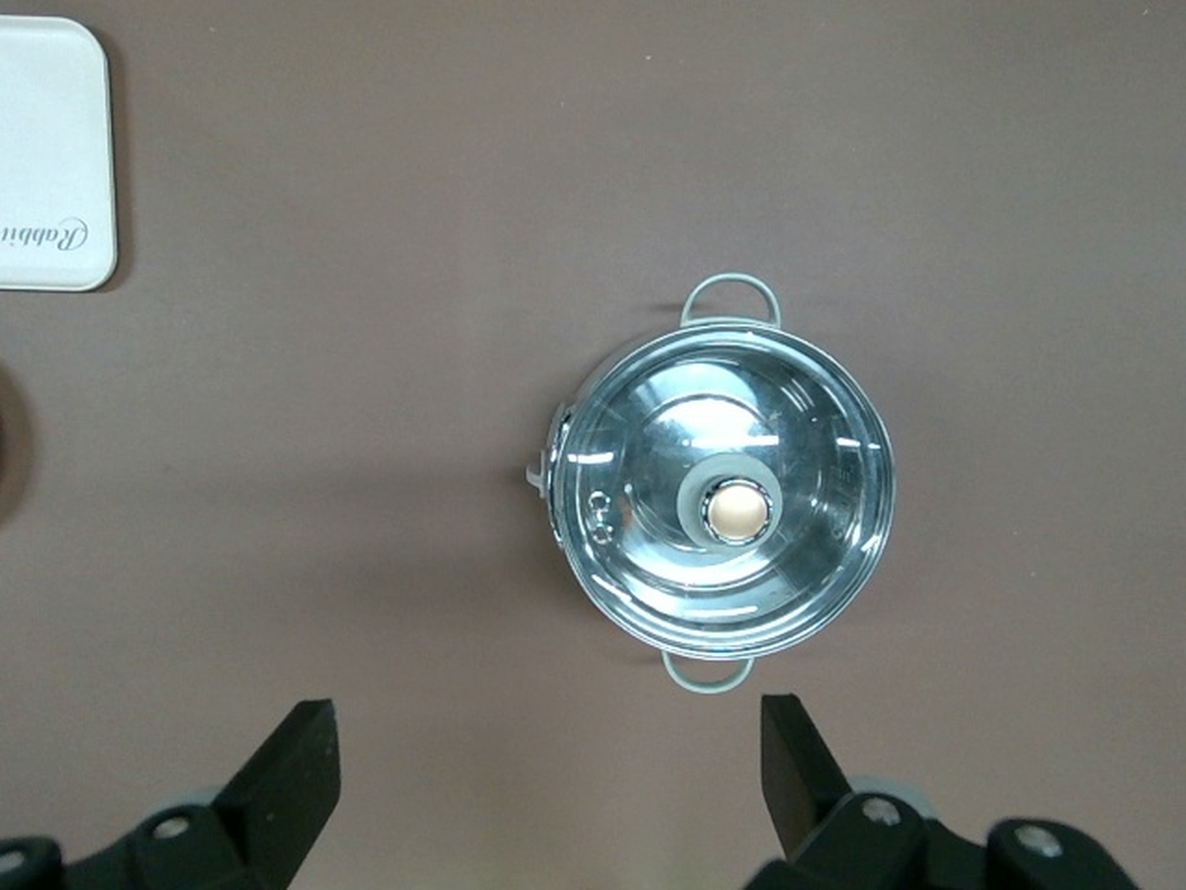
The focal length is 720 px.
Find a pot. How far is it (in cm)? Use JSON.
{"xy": [732, 486], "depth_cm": 46.1}
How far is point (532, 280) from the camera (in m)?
0.621
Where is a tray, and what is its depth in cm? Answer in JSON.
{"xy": [47, 156], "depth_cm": 60.4}
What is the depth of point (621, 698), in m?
0.665
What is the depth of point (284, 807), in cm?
12.4
